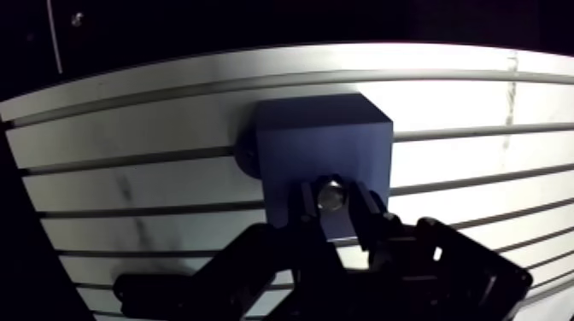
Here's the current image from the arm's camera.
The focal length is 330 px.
Report the depth value at the surface at (233,125).
Approximately 24.1 centimetres.
In this picture, how far from the camera is the bolt at (330,192)?
Approximately 17.6 centimetres.
Calculate the distance from the surface at (88,205) to the bolt at (330,192).
Approximately 22.6 centimetres.
What's the range from the camera to the surface at (273,62)?
Approximately 22.1 centimetres.
Guess how far the surface at (281,296) is from the lens.
Approximately 31.9 centimetres.
What is the depth value of the surface at (538,224)?
Approximately 29.3 centimetres.
What's the range from the camera to the surface at (53,197)?
Approximately 26.7 centimetres.
Please report the distance between the lens and the surface at (88,205).
Approximately 26.9 centimetres.
